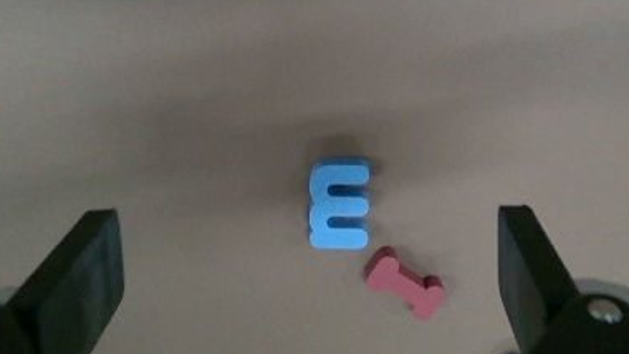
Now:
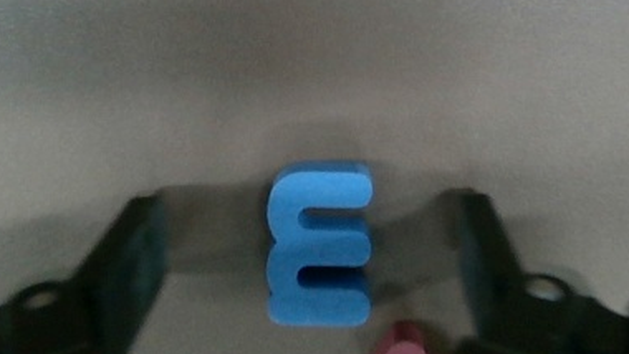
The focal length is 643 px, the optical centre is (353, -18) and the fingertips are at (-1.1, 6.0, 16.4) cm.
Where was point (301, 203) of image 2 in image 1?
[329, 182]
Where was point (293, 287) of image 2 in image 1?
[325, 227]
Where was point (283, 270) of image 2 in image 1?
[319, 218]
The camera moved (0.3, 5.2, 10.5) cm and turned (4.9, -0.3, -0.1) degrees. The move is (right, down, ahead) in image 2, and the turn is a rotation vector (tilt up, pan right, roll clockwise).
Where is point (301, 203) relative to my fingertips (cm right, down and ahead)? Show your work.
In image 1: (329, 182)
Lens distortion: small
Without the rotation = (329, 182) rotated by (-4.9, 0.3, 0.1) degrees = (331, 244)
Shift in y = 244 − 203 = 41 px
Pixels from centre = 244 − (-18) = 262 px
Depth = (focal length × move down − pixels from centre × move ahead) / shift = (643 × 5.2 − 262 × 10.5) / 41 = (3343.6 − 2751) / 41 = 592.6 / 41 = 14.5 cm
Right of the camera = (x − centre x) × depth / focal length = (301 − 353) × 14.5 / 643 = -1.2 cm
Down from the camera = (y − centre y) × depth / focal length = (203 − (-18)) × 14.5 / 643 = 5.0 cm
Offset = (right, down, depth) − fingertips = (-1.2, 5.0, 14.5) − (-1.1, 6.0, 16.4) = (-0.1, -1.0, -1.9) cm
Is that point where the fingertips would close? maybe
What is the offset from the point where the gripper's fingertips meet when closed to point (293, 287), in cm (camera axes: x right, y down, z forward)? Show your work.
In image 1: (325, 227)
Lens distortion: small
Without the rotation = (325, 227) rotated by (-4.9, 0.3, 0.1) degrees = (327, 292)
Shift in x = 327 − 293 = 34 px
Pixels from centre = 327 − 353 = -26 px
Depth = (focal length × move right − pixels from centre × move ahead) / shift = (643 × 0.3 − (-26) × 10.5) / 34 = (192.9 − (-273)) / 34 = 465.9 / 34 = 13.7 cm
Right of the camera = (x − centre x) × depth / focal length = (293 − 353) × 13.7 / 643 = -1.3 cm
Down from the camera = (y − centre y) × depth / focal length = (287 − (-18)) × 13.7 / 643 = 6.5 cm
Offset = (right, down, depth) − fingertips = (-1.3, 6.5, 13.7) − (-1.1, 6.0, 16.4) = (-0.2, 0.5, -2.7) cm
Is that point where the fingertips would close? maybe
